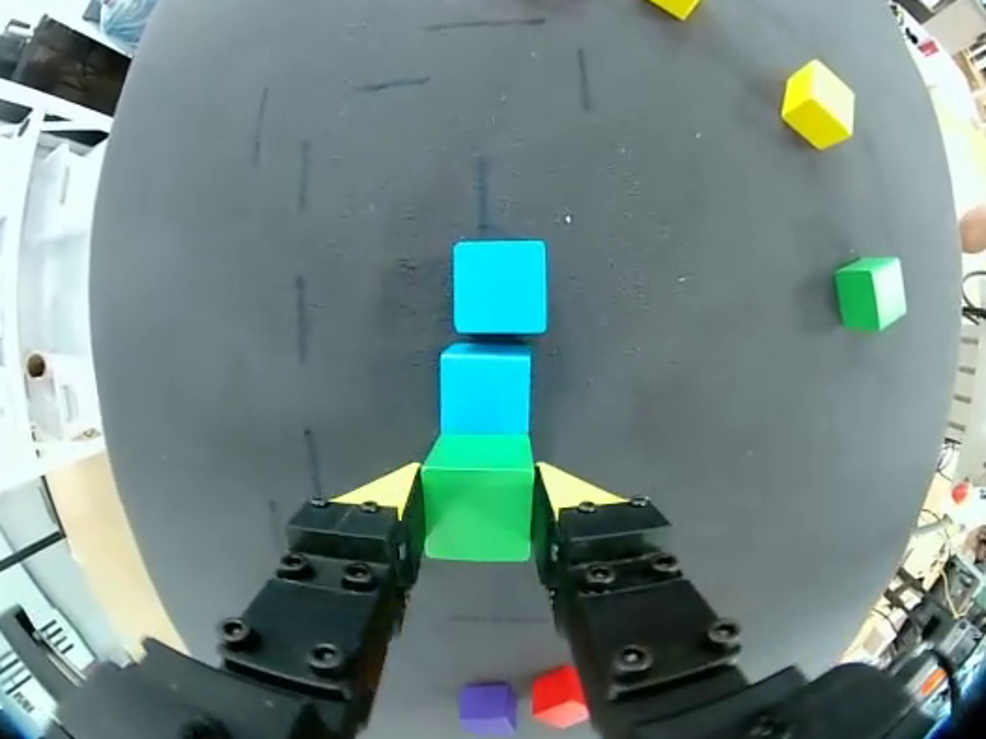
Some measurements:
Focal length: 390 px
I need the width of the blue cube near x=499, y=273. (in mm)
Approximately 30 mm.
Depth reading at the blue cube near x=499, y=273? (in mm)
Around 127 mm.
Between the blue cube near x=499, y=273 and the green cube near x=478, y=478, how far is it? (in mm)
It's about 64 mm.
